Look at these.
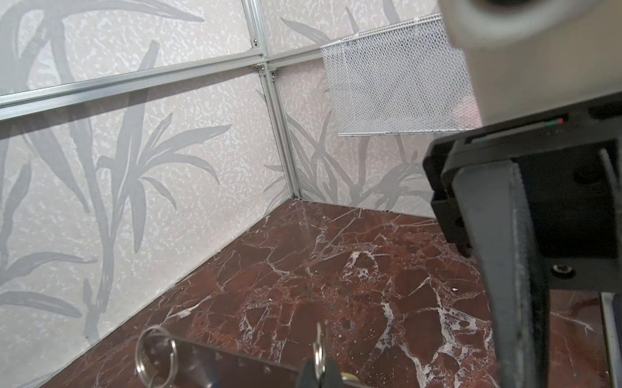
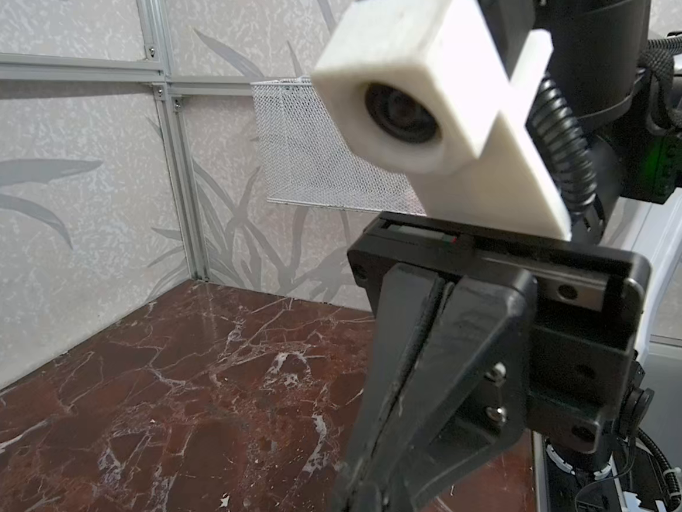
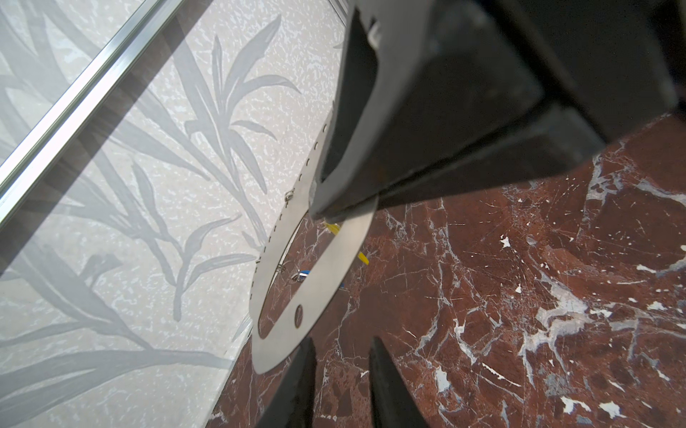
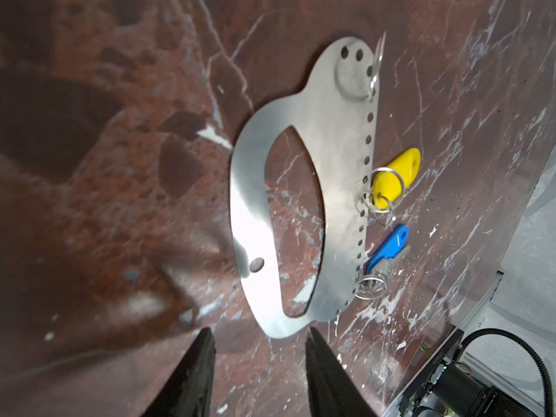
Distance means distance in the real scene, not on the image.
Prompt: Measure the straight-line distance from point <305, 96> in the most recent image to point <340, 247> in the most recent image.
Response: 8.3 centimetres.

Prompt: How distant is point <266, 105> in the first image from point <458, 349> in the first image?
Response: 73.6 centimetres.

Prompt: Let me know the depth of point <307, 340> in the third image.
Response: 9.0 centimetres.

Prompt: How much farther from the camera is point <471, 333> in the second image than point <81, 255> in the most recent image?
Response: 4.6 centimetres.

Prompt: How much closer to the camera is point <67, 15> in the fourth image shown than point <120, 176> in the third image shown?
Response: 33.2 centimetres.

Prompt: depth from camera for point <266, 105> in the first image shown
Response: 88.3 centimetres.

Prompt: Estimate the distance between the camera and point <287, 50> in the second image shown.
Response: 73.2 centimetres.

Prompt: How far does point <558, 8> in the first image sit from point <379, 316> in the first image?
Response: 44.8 centimetres.

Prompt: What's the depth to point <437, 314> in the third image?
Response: 28.5 centimetres.

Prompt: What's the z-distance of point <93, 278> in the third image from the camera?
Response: 36.8 centimetres.

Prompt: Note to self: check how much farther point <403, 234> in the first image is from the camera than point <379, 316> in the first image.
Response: 17.7 centimetres.

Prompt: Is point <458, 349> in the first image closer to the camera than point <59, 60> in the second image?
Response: Yes.

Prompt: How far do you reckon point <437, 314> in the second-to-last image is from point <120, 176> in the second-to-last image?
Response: 49.9 centimetres.

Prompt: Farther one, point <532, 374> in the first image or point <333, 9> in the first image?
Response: Point <333, 9> in the first image.

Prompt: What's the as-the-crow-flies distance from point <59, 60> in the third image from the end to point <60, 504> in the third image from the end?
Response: 56.1 centimetres.

